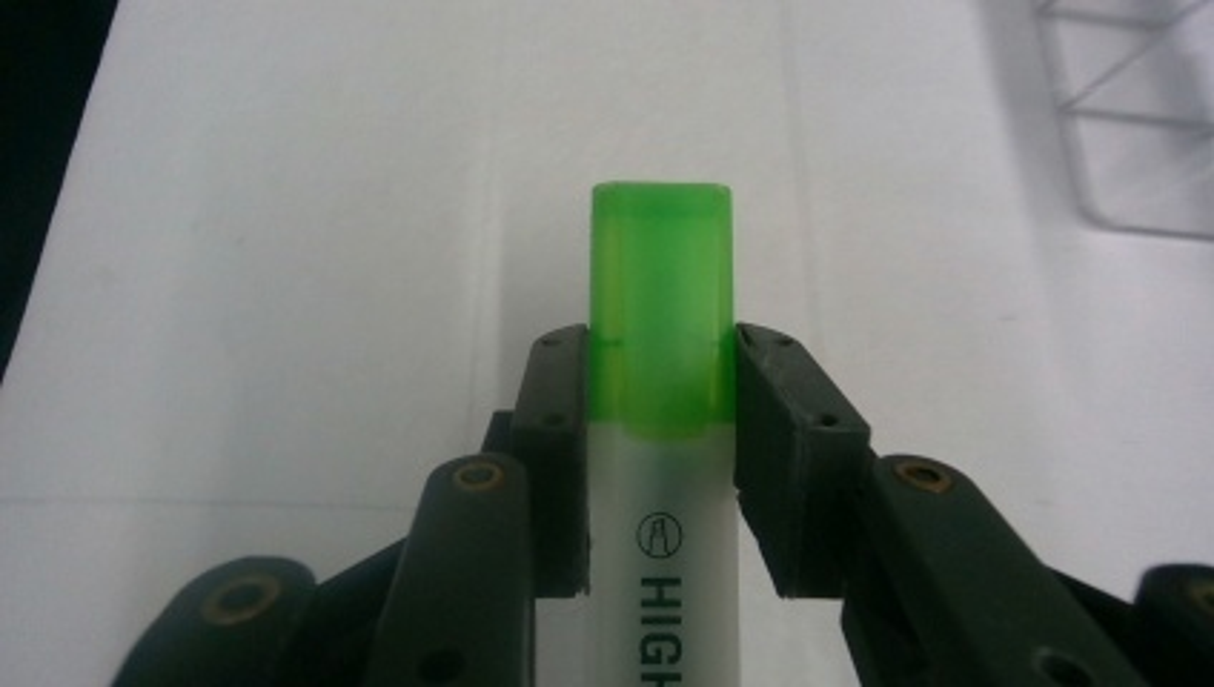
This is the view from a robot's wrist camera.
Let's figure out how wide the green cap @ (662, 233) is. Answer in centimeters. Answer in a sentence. In reality, the green cap @ (662, 233) is 2 centimeters wide.
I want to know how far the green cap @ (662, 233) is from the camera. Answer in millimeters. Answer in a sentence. Looking through the camera, the green cap @ (662, 233) is about 97 millimeters away.
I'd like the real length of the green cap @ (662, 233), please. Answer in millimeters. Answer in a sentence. In the real world, the longest dimension of the green cap @ (662, 233) is about 39 millimeters.
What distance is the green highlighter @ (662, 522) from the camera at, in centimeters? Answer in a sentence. The range from the camera to the green highlighter @ (662, 522) is 9 centimeters.
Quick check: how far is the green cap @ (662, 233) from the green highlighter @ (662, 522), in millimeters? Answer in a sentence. The estimated distance from the green highlighter @ (662, 522) to the green cap @ (662, 233) is 44 millimeters.
